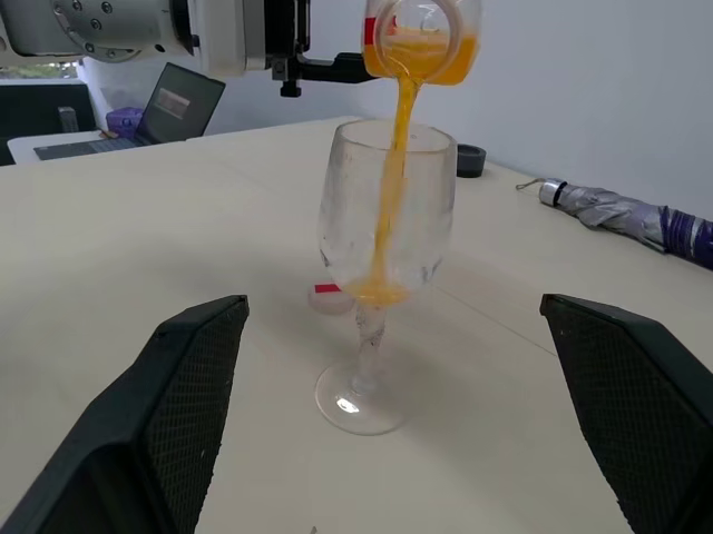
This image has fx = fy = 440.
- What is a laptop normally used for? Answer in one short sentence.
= It is used for computing tasks such as typing and browsing the web.
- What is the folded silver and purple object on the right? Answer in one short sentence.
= It is a folded umbrella.
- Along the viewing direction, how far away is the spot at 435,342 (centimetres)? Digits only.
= 33.9
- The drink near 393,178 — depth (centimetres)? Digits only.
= 20.2
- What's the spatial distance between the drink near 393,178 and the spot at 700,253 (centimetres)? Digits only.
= 44.0
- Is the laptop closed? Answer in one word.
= No
